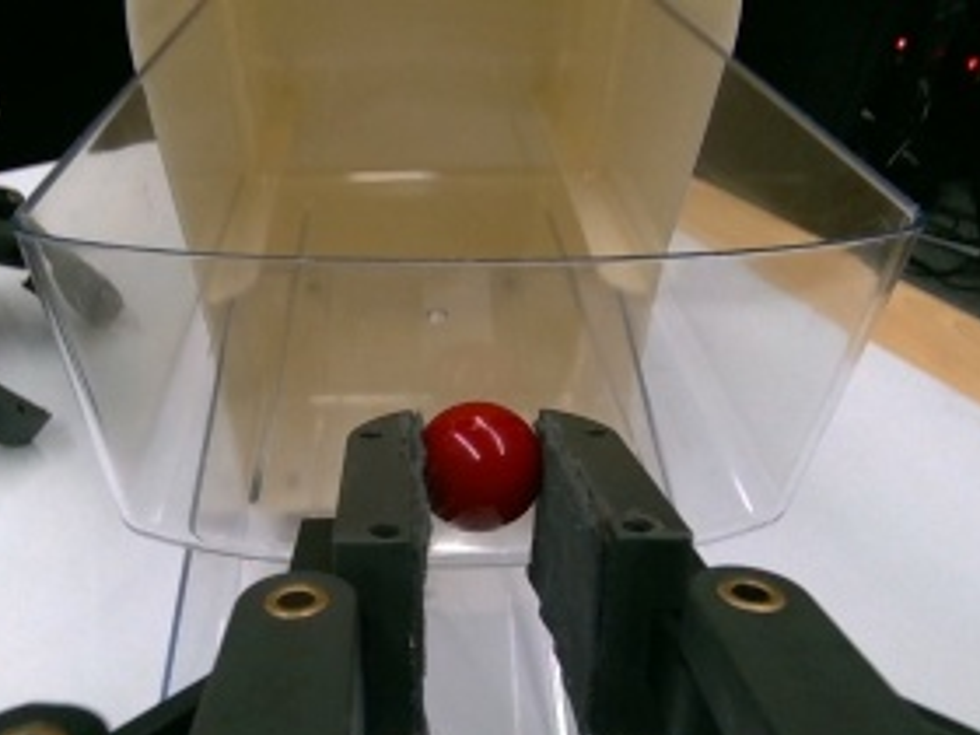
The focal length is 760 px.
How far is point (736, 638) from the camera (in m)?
0.063
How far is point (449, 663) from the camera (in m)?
0.241
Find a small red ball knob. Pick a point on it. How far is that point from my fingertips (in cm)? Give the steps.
Where the fingertips would meet: pixel (471, 478), depth ≈ 11.2 cm
Small red ball knob: pixel (477, 467), depth ≈ 9.6 cm
Forward = object depth - fingertip depth = 9.6 - 11.2 = -1.6 cm
Right of the fingertips ≈ 0.0 cm
Down from the fingertips ≈ -0.3 cm
Distance = √(forward² + right² + down²) = √((-1.6)² + 0.0² + (-0.3)²) = 1.6 cm
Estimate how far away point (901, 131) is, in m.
1.736
